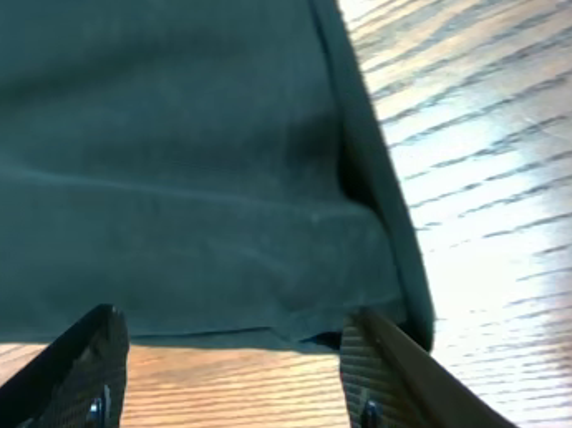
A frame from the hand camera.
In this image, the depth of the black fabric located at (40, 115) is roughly 20.5 centimeters.
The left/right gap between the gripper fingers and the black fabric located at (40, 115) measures 7.4 centimeters to the left.
